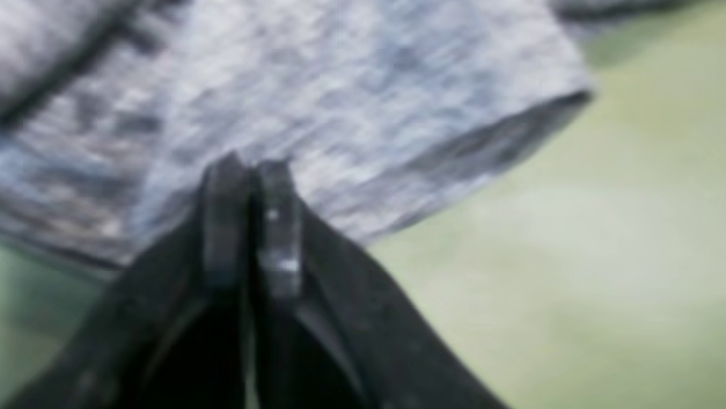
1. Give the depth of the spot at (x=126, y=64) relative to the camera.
The spot at (x=126, y=64) has a depth from the camera of 10.6 cm.
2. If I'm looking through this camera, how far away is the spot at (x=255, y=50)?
The range from the camera to the spot at (x=255, y=50) is 10.6 cm.
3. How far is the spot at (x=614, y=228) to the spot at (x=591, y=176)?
Between the spot at (x=614, y=228) and the spot at (x=591, y=176), the distance is 1.2 cm.
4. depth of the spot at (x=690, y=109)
The distance from the camera to the spot at (x=690, y=109) comes out to 16.3 cm.
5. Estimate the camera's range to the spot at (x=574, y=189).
From the lens, the spot at (x=574, y=189) is about 14.5 cm away.
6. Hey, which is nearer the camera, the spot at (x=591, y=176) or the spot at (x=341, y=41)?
Of the spot at (x=591, y=176) and the spot at (x=341, y=41), the one in front from the camera's view is the spot at (x=341, y=41).
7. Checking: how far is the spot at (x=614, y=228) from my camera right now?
From the viewpoint of this photo, the spot at (x=614, y=228) is 14.5 cm away.
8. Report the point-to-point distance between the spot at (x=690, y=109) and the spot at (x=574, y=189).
In the real scene, the spot at (x=690, y=109) and the spot at (x=574, y=189) are separated by 4.0 cm, point to point.
